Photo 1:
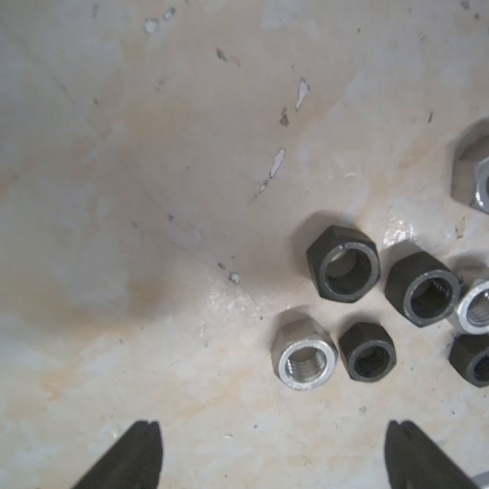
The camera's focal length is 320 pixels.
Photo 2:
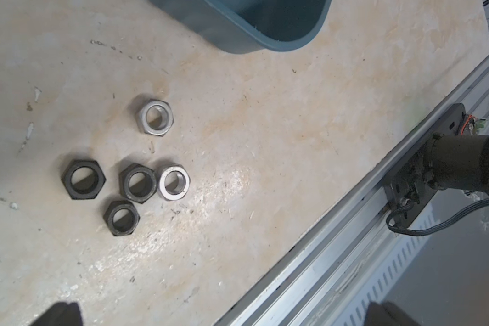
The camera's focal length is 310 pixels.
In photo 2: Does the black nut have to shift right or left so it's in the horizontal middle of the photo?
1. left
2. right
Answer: 2. right
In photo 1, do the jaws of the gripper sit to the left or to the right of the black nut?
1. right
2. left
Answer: 2. left
